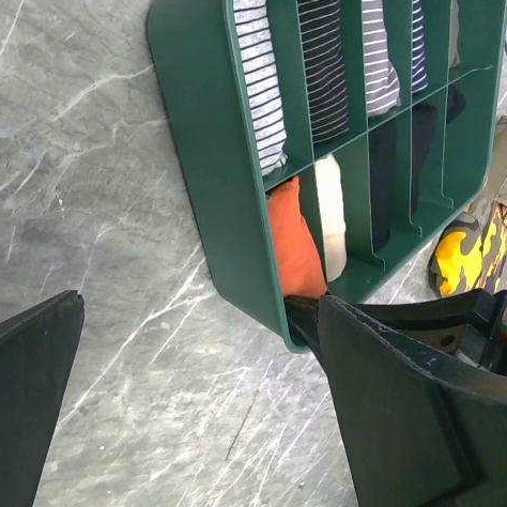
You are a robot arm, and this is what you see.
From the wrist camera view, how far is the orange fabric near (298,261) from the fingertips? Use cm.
13.1 cm.
